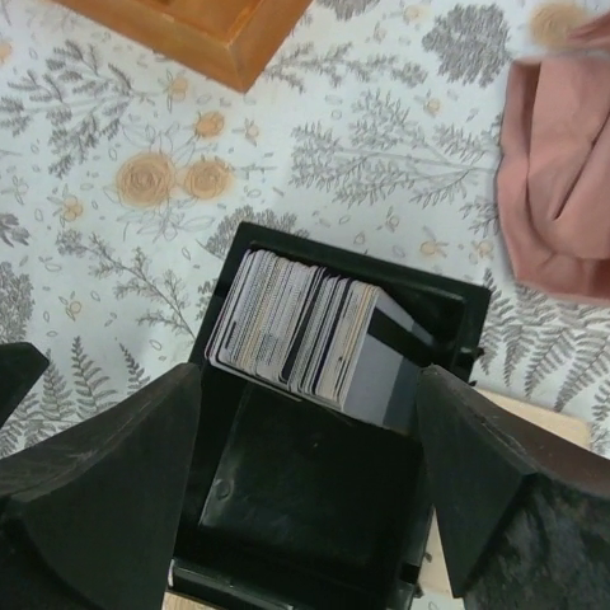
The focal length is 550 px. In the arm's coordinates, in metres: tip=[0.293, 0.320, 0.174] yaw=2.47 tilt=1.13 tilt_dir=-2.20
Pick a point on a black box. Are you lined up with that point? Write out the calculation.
Black box: at (303, 530)
Where the gripper would land, going straight down: (331, 406)
Gap right in the picture ≈ -0.023 m
Gap up in the picture ≈ -0.060 m
Picture right, in the arm's axes = (cos(yaw), sin(yaw)) = (cos(2.47), sin(2.47)) = (-0.783, 0.622)
Picture up, in the arm's axes = (-sin(yaw), cos(yaw)) = (-0.622, -0.783)
Move = gap right × picture right + gap up × picture up = -0.023 × (-0.783, 0.622) + (-0.060) × (-0.622, -0.783) = (0.055, 0.033) m
Goal = tip + move = (0.293, 0.320) + (0.055, 0.033) = (0.348, 0.353) m
Distance to move = √(0.055² + 0.033²) = 0.064 m
Lined up (within 0.02 m)? 0.064 ≥ 0.02, so no
